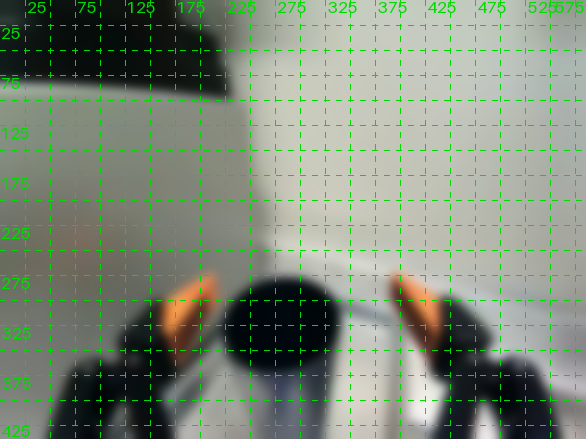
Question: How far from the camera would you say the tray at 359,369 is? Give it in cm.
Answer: 28.8 cm.

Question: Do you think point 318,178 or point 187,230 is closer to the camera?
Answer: Point 187,230.

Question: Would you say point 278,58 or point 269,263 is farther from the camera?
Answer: Point 269,263.

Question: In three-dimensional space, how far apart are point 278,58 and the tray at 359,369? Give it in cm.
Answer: 43.8 cm.

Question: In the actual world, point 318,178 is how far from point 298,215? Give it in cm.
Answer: 7.7 cm.

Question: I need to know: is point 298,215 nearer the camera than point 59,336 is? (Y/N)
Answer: N.

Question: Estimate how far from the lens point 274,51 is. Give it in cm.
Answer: 30.2 cm.

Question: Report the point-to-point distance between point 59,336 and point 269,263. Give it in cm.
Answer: 29.6 cm.

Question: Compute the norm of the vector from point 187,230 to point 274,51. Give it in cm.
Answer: 27.2 cm.

